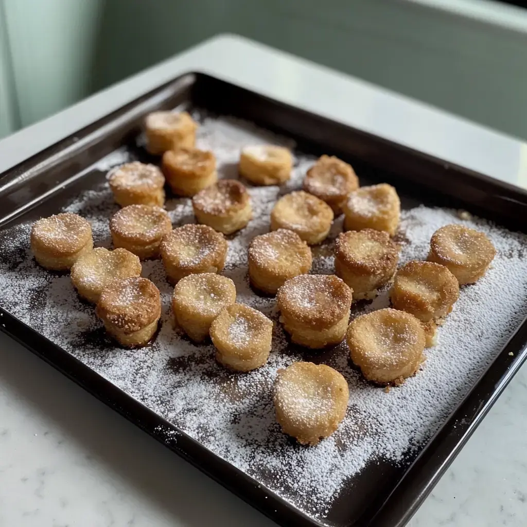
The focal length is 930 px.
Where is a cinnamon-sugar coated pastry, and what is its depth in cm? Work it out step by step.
Location: (310, 401)
Edge pixels: (308, 362), (310, 444)
Size in pixels = √((310 − 308)² + (444 − 362)²) = 82 px
True size ≈ 4.6 cm
Depth = focal length × true size ÷ size in pixels = 930 × 4.6 ÷ 82 = 52.2 cm
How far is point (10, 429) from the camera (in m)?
0.512
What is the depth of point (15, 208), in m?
0.637
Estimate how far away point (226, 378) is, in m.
0.544
